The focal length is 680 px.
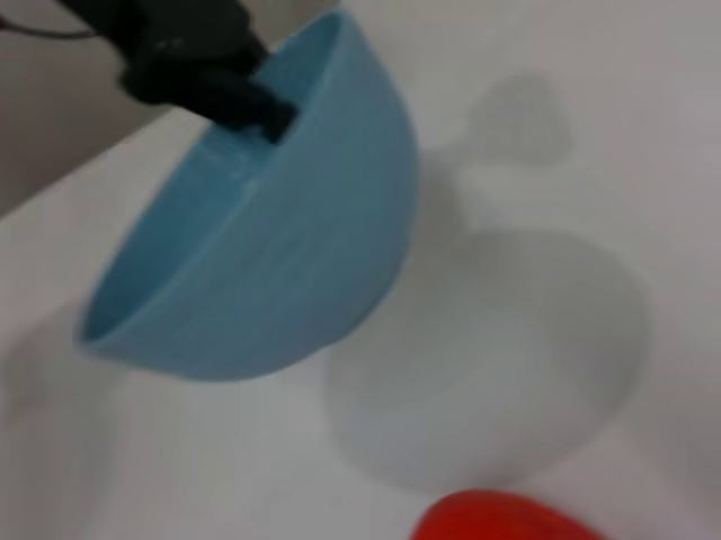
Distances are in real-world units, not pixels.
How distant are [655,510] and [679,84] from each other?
250mm

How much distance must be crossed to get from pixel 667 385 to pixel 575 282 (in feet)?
0.223

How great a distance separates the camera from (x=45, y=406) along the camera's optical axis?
422 millimetres

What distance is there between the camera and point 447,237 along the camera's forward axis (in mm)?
378

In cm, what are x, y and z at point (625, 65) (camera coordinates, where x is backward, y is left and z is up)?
(-41.8, -15.6, 12.5)

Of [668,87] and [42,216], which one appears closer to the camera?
[668,87]

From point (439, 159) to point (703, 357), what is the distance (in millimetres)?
207

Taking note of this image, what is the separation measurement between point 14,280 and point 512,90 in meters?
0.406

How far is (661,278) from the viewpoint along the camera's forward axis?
1.001 ft

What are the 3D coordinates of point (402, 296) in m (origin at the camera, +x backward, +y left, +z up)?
(-0.361, -0.018, -0.013)

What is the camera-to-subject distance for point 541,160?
1.280 feet

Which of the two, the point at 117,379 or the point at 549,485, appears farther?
the point at 117,379

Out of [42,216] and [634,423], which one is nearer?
[634,423]

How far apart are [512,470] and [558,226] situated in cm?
13.5

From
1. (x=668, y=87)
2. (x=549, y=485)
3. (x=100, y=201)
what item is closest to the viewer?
(x=549, y=485)

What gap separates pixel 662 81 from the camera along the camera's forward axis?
39.6 centimetres

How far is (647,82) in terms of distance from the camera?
400mm

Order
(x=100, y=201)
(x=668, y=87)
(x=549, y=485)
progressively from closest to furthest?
(x=549, y=485), (x=668, y=87), (x=100, y=201)

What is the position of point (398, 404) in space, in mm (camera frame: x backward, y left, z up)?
(-315, -14, -62)

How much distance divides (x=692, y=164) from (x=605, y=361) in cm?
12.4

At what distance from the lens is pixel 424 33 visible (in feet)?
1.805

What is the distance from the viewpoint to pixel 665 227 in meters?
0.324

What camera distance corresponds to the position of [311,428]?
12.89 inches
